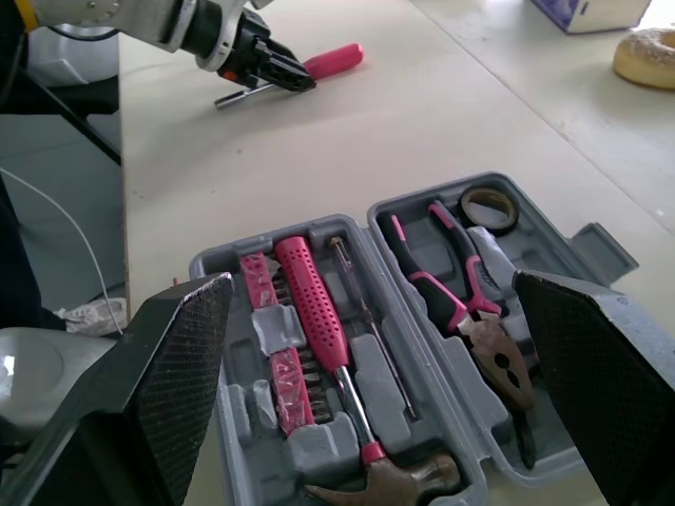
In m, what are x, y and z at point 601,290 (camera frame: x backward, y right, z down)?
(-0.075, 0.049, 0.006)

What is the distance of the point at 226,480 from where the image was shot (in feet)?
0.670

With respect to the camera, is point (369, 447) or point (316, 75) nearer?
point (369, 447)

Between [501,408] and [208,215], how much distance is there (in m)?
0.253

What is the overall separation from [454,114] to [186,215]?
0.265m

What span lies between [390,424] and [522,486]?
6.7cm

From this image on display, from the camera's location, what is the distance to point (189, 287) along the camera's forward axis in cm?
8.6

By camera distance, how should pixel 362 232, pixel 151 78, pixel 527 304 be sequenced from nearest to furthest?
pixel 527 304
pixel 362 232
pixel 151 78

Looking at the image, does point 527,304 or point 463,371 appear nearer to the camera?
point 527,304

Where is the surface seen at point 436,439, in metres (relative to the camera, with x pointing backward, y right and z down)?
(-0.214, 0.052, 0.094)

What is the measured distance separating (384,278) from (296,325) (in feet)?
0.204

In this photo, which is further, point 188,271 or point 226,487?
point 188,271

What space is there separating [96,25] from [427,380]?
1.229 ft

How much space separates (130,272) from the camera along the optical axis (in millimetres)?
312

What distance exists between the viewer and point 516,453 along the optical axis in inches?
8.11

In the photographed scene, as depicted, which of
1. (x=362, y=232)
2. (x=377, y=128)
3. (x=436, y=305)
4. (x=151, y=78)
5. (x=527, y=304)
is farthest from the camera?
(x=151, y=78)

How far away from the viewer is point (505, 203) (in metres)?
0.311

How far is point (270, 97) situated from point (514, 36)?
304mm

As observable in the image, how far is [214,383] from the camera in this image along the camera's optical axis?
89mm

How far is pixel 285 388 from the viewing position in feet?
0.753

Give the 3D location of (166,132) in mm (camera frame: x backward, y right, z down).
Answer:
(-412, -168, -124)

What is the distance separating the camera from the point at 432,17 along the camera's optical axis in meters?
0.530

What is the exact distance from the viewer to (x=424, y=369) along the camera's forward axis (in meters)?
0.228
